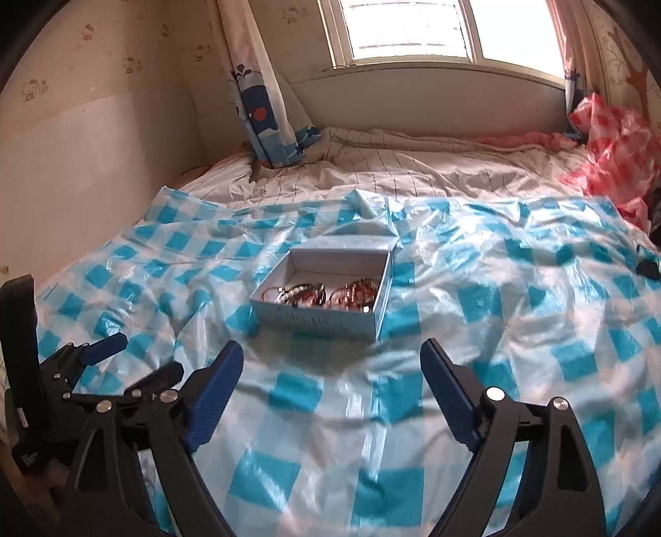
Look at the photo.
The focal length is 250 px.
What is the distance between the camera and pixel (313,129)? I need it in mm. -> Roughly 960 mm.
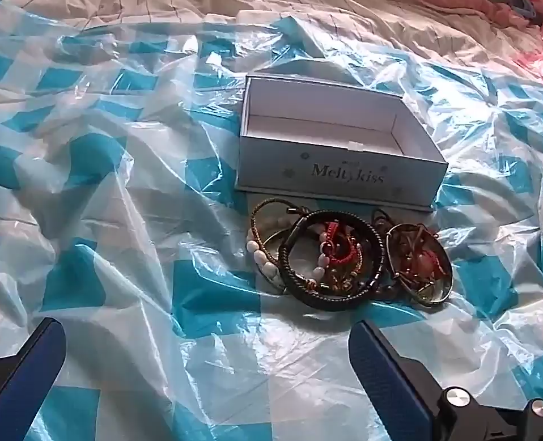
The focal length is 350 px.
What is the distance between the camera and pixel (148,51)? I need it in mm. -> Roughly 467 mm.
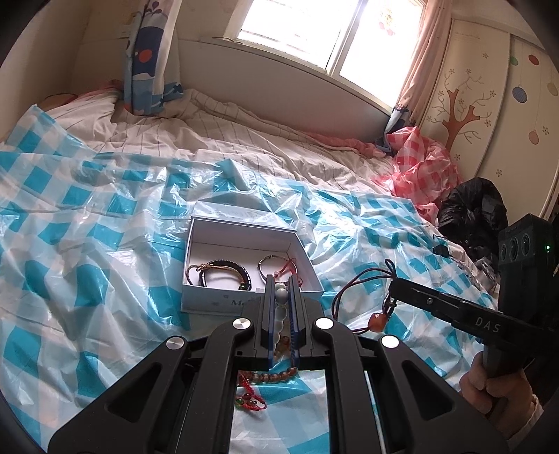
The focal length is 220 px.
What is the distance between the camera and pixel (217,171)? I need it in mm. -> Roughly 518 mm.
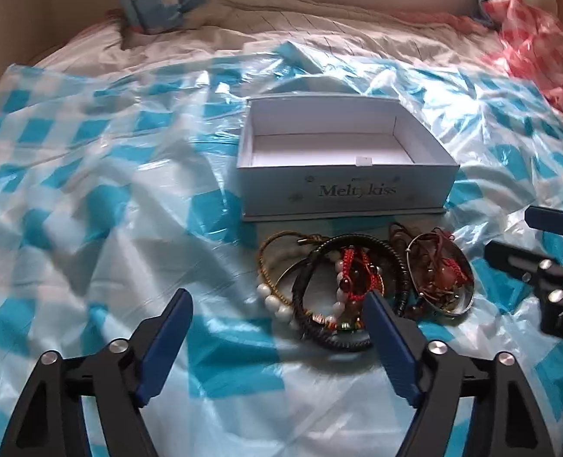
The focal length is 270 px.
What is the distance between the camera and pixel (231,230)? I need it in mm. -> Roughly 197 mm.
